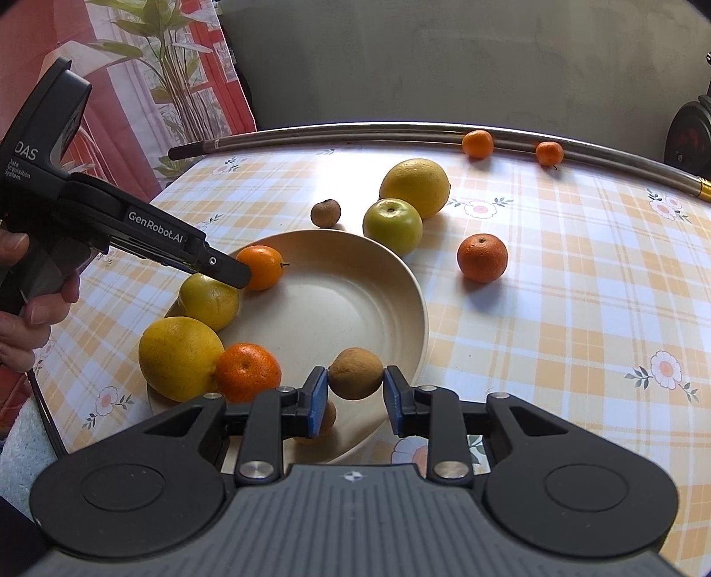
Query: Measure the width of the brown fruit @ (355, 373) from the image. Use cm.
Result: Approx. 2.1 cm.
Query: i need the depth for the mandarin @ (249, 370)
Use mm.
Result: Approx. 168 mm.
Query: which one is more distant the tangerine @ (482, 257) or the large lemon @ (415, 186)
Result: The large lemon.
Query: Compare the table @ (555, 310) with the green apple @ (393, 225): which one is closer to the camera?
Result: The table.
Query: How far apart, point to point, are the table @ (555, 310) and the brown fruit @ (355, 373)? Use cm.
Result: Approx. 15.5 cm.
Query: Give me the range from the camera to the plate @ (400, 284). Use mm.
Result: Approx. 215 mm.
